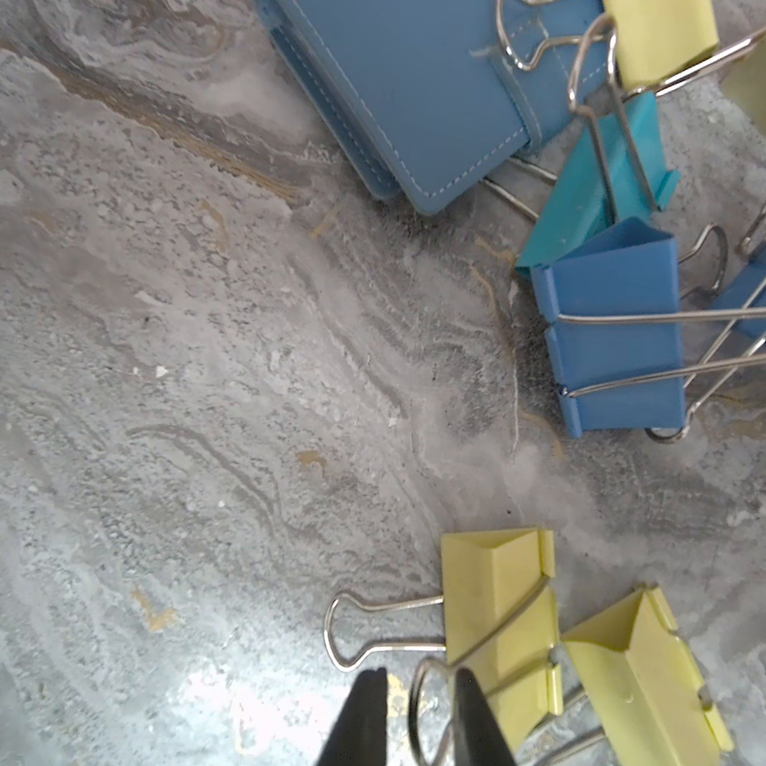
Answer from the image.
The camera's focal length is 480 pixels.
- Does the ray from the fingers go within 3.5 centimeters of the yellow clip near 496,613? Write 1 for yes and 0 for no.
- 1
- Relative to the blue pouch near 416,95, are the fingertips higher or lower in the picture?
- lower
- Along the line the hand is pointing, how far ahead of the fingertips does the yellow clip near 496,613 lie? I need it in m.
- 0.031 meters
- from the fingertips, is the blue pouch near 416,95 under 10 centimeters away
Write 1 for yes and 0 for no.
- 0
